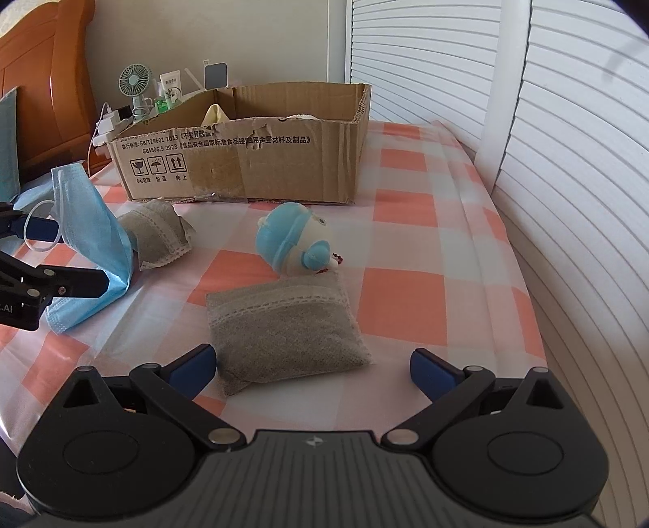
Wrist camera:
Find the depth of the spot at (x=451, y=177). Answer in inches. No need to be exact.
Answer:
The depth is 12 in.
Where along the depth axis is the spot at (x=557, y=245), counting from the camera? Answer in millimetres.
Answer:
248 mm, roughly.
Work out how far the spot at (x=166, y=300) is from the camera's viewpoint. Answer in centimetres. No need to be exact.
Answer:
Around 19 cm.
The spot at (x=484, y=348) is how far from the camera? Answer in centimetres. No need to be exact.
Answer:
The camera is 15 cm from the spot at (x=484, y=348).
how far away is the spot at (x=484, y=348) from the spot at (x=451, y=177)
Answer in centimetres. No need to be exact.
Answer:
Just about 22 cm.
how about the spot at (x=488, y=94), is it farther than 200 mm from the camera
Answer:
Yes
